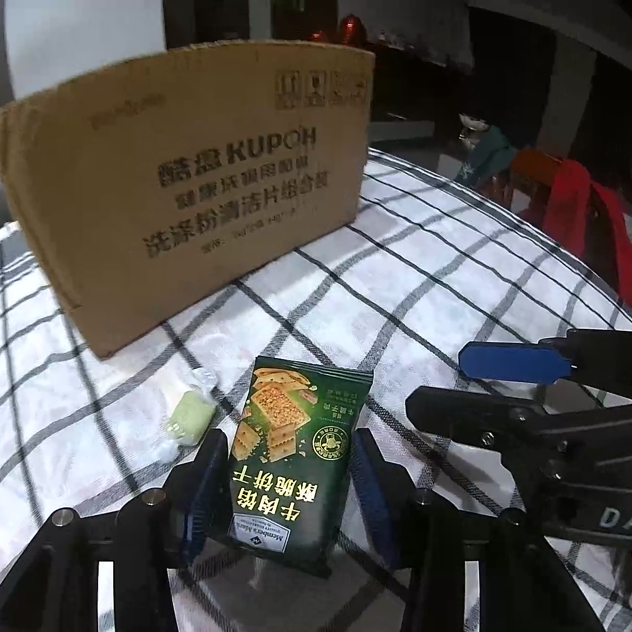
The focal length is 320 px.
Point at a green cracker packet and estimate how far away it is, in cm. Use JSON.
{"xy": [281, 512], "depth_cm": 10.2}
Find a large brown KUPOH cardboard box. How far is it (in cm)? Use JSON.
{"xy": [154, 180], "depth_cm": 12.4}
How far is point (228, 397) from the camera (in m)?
0.159
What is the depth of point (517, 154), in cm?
39.5
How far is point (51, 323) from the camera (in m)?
0.195
